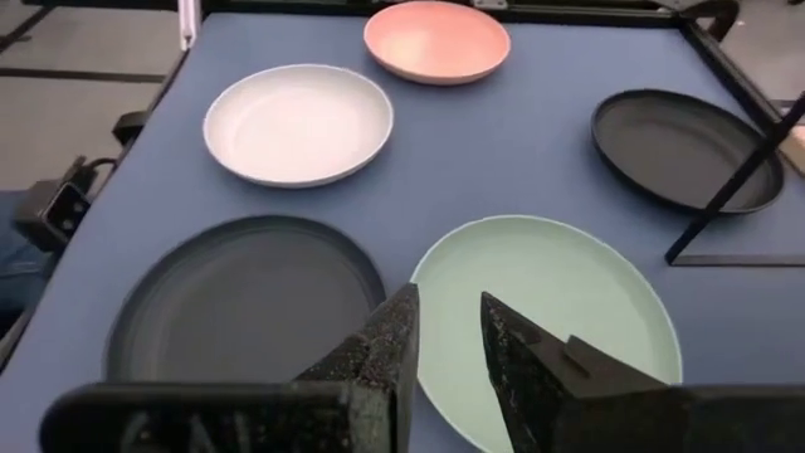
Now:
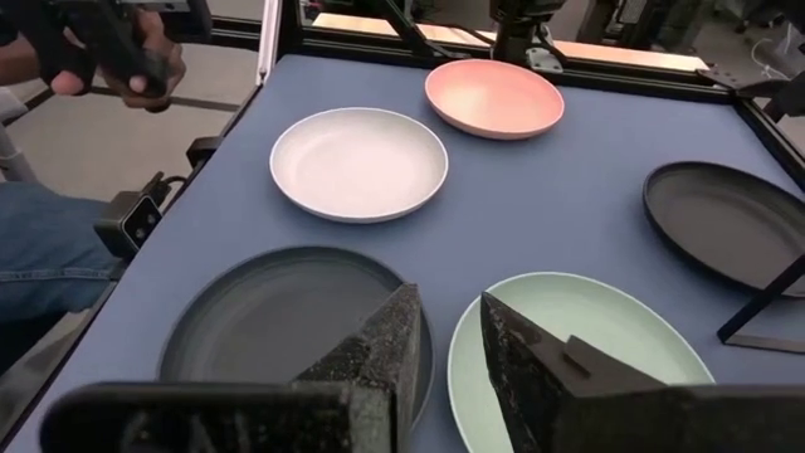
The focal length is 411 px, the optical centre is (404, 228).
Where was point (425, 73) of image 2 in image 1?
[364, 21]
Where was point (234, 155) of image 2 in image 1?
[165, 129]
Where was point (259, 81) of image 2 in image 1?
[185, 45]
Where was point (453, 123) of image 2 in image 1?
[397, 73]
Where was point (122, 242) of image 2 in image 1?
[48, 235]
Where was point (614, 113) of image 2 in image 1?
[561, 47]
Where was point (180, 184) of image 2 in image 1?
[109, 166]
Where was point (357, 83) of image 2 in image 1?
[292, 38]
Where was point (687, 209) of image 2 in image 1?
[634, 138]
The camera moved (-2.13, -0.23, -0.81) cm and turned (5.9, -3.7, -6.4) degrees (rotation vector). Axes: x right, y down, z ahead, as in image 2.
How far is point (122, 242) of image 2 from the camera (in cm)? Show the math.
Same point in image 1: (48, 235)
Lens distortion: small
Corrected for the turn = (48, 235) rotated by (-5.9, 3.7, 6.4) degrees = (90, 240)
Parallax in x = 90 − 122 = -32 px
Pixels from centre = 90 − 404 = -314 px
Depth = (focal length × move right − pixels from centre × move ahead) ÷ parallax = (411 × (-2.13) − (-314) × (-0.81)) ÷ (-32) = (-875.43 − 254.34) ÷ (-32) = -1129.77 ÷ (-32) = 35.3 cm
